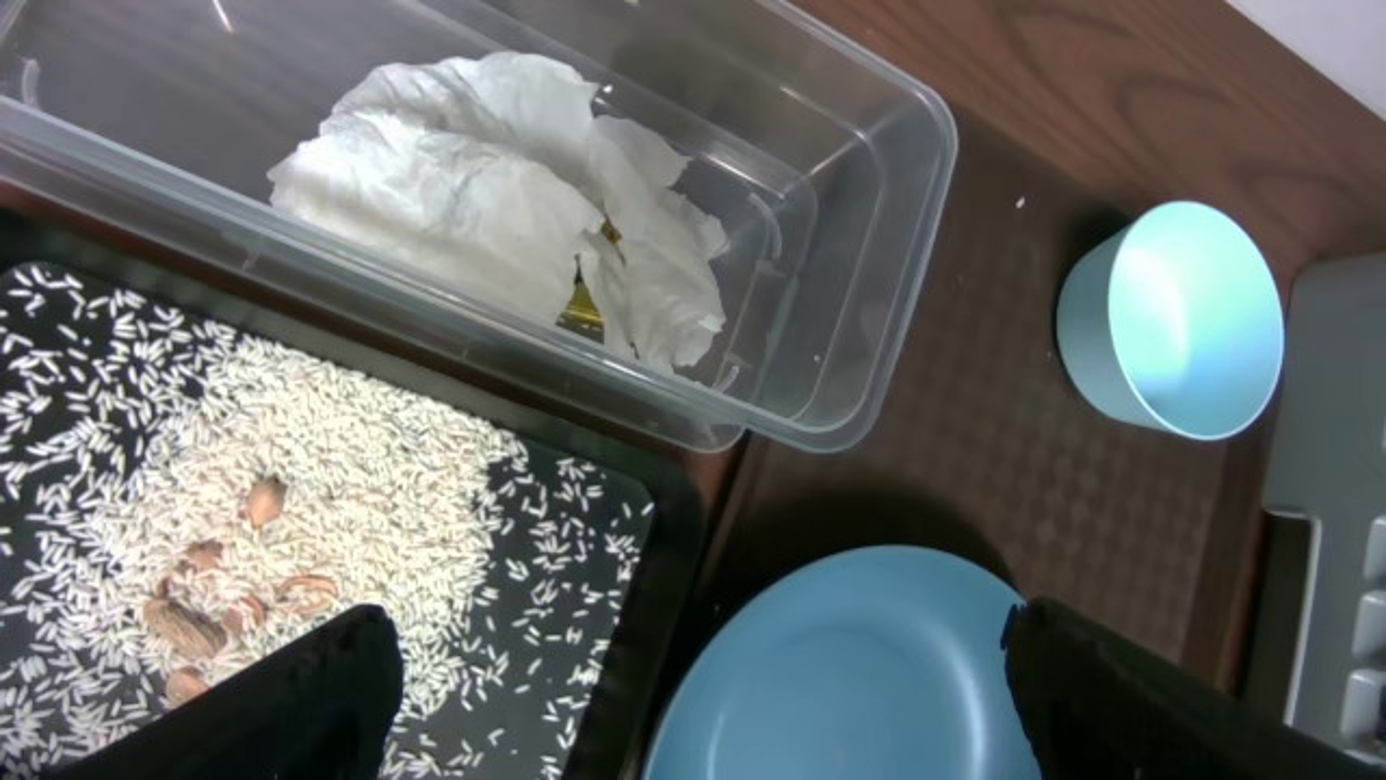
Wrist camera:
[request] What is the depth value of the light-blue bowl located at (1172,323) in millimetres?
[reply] Depth: 390mm.
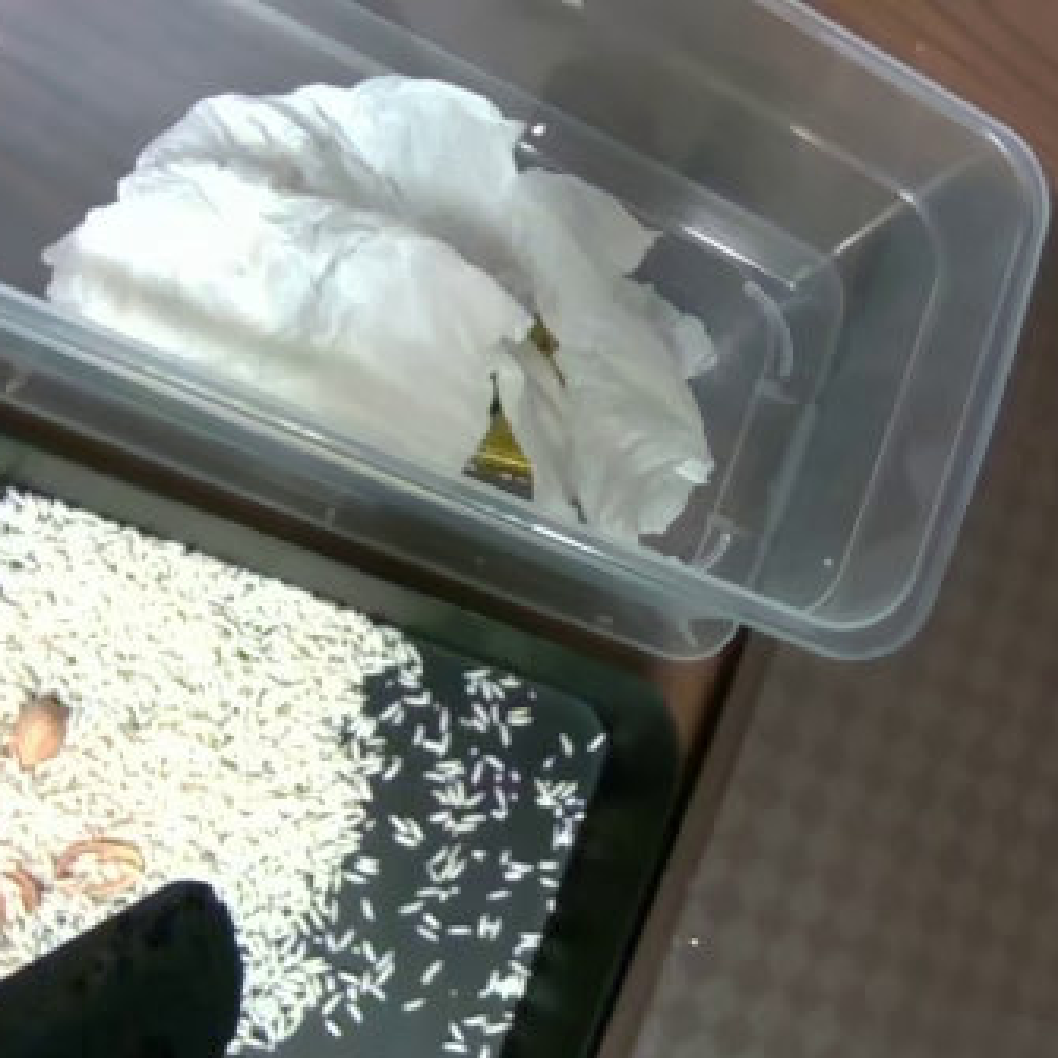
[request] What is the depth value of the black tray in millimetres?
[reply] Depth: 299mm.
